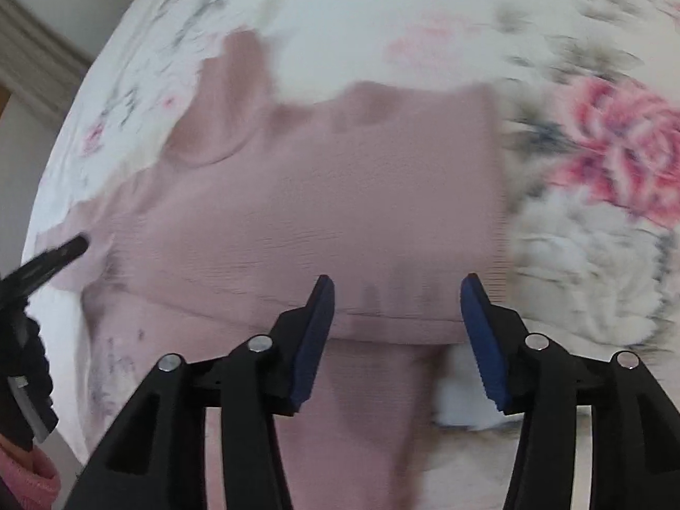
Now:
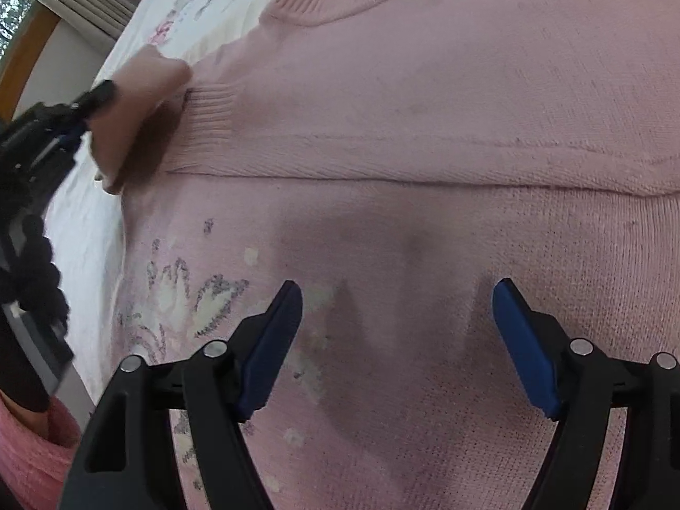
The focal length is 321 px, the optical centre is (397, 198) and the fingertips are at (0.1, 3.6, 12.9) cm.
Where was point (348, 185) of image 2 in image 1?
[218, 322]
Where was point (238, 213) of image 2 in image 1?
[158, 328]
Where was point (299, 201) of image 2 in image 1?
[192, 328]
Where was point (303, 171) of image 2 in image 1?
[191, 306]
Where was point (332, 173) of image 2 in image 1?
[207, 311]
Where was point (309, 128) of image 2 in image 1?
[192, 271]
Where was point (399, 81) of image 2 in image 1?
[247, 233]
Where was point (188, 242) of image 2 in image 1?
[130, 344]
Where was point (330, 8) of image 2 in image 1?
[206, 149]
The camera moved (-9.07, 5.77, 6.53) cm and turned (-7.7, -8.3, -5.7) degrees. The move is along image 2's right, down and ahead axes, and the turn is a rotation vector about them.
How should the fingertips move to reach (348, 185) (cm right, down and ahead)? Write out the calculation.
Match in image 1: (218, 322)
Lens distortion: too large to triangulate
Depth by eye ~ 16.7 cm
Right of the camera = (x - centre x) * depth / focal length = (348 - 397) * 16.7 / 321 = -2.5 cm
Down from the camera = (y - centre y) * depth / focal length = (185 - 198) * 16.7 / 321 = -0.7 cm
Offset = (right, down, depth) - fingertips = (-2.5, -0.7, 16.7) - (0.1, 3.6, 12.9) = (-2.6, -4.3, 3.8) cm
Between the fingers? no
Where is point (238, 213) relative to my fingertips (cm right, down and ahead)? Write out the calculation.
Match in image 1: (158, 328)
Lens distortion: too large to triangulate
Depth by eye ~ 19.4 cm
Right of the camera ~ -10.6 cm
Down from the camera ~ 1.0 cm
Offset = (right, down, depth) - fingertips = (-10.6, 1.0, 19.4) - (0.1, 3.6, 12.9) = (-10.7, -2.6, 6.5) cm
Between the fingers? no
